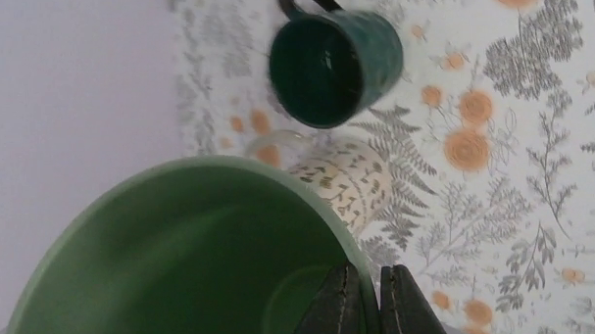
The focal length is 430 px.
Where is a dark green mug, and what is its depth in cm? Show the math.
Location: (317, 93)
Opposite edges: (275, 37), (386, 90)
Size in pixels = √((386 - 275)² + (90 - 37)²) = 123 px
True size ≈ 9.8 cm
Distance from the camera = focal length · true size / size in pixels = 430 · 9.8 / 123 = 34.3 cm
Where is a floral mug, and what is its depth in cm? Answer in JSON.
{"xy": [342, 169], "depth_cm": 37.1}
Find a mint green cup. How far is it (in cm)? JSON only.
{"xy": [177, 276], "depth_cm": 13.8}
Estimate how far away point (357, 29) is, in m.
0.314
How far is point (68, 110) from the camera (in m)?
0.434
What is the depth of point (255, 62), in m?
0.464
